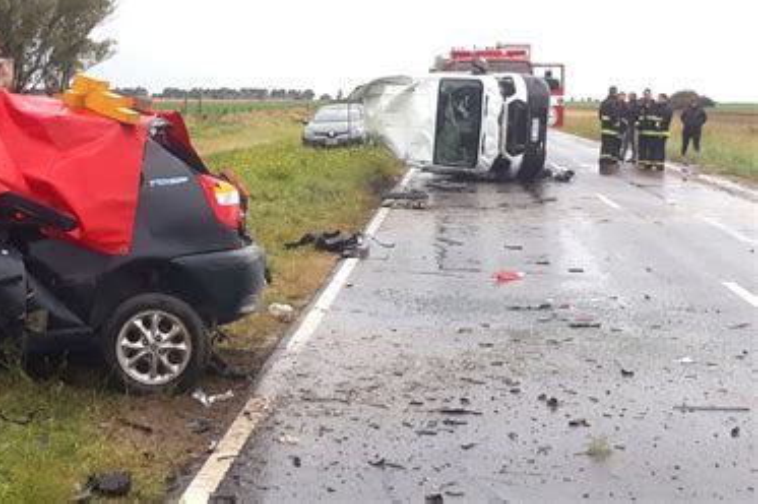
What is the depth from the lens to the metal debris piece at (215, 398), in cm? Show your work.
Opposite edges: (190, 395), (234, 397)
Actual size across the view ≈ 25.8 cm
Size in the image = √((234 - 190)² + (397 - 395)²) = 44 px
Focal length ≈ 1090 px
Distance from the camera = focal length · actual size / size in the image = 1090 · 25.8 / 44 = 639.1 cm
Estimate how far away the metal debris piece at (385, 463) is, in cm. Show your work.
Opposite edges: (368, 463), (403, 465)
Actual size across the view ≈ 17.2 cm
Size in the image = √((403 - 368)² + (465 - 463)²) = 35 px
Distance from the camera = focal length · actual size / size in the image = 1090 · 17.2 / 35 = 535.7 cm
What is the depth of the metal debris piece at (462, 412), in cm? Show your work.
Opposite edges: (437, 412), (481, 412)
Actual size across the view ≈ 24.9 cm
Size in the image = 481 - 437 = 44 px
Distance from the camera = focal length · actual size / size in the image = 1090 · 24.9 / 44 = 616.8 cm
